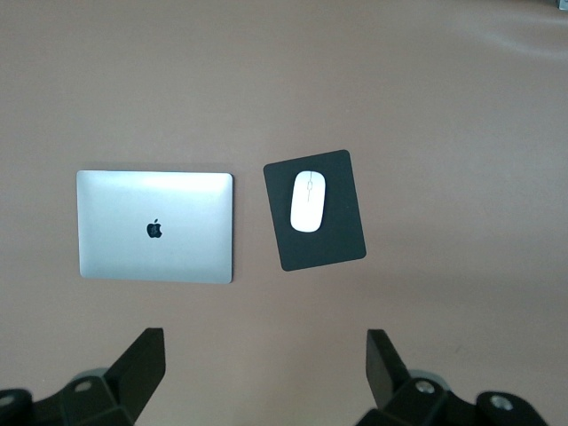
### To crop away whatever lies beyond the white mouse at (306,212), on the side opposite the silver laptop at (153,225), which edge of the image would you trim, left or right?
right

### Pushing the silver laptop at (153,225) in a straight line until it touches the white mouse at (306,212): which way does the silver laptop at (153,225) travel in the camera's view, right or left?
right

